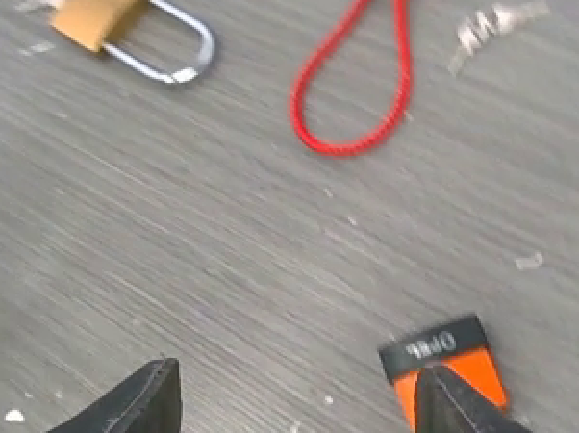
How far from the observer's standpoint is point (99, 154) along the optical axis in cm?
45.0

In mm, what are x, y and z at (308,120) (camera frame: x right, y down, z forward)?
(11, -51, 415)

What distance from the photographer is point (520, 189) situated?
0.36 meters

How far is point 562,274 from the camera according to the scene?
1.107ft

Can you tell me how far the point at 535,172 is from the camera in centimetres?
36.2

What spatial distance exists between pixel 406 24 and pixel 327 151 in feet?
0.28

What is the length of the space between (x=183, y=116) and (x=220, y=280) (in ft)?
0.35

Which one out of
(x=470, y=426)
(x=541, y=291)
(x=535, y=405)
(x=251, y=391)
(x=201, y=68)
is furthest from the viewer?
(x=201, y=68)

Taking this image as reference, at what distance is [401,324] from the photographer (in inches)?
13.78

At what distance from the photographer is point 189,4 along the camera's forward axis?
1.572ft

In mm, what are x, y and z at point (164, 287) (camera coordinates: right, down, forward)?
(-66, 38, 398)

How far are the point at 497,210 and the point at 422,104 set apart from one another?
73 millimetres

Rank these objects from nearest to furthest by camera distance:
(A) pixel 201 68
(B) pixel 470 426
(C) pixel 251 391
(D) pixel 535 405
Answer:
(B) pixel 470 426, (D) pixel 535 405, (C) pixel 251 391, (A) pixel 201 68

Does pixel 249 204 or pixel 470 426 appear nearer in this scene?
pixel 470 426

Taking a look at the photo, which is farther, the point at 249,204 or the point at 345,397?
the point at 249,204

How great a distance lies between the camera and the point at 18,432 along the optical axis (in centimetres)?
38.8

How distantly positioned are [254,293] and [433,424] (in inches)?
10.25

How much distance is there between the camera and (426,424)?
13.3cm

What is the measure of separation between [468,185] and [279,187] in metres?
0.10

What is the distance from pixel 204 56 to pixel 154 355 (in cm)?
17.5

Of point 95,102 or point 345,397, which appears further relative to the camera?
point 95,102

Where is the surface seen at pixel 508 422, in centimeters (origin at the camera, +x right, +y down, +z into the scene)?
(3.2, 3.0, 10.7)

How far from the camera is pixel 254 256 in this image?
0.39 metres
